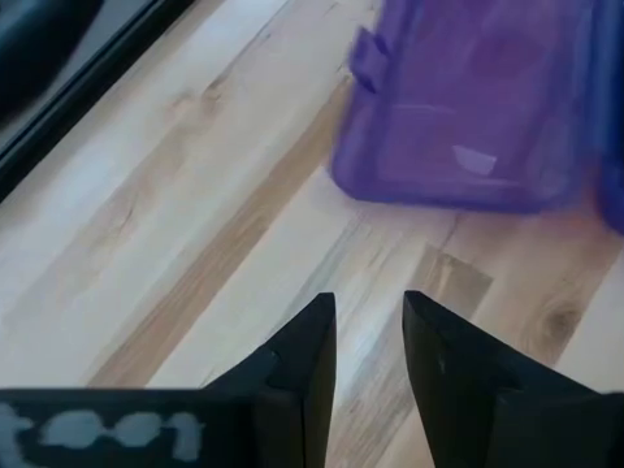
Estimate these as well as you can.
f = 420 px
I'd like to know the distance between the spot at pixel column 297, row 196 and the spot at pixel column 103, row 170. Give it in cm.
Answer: 16.9 centimetres
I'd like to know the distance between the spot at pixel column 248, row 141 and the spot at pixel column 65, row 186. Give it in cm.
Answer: 15.8 centimetres
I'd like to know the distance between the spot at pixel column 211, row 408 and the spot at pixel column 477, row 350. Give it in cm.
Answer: 5.2 centimetres
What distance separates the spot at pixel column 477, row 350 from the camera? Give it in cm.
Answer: 7.1 centimetres
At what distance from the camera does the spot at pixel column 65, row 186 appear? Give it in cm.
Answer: 34.5 centimetres
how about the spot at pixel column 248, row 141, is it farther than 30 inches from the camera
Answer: Nope
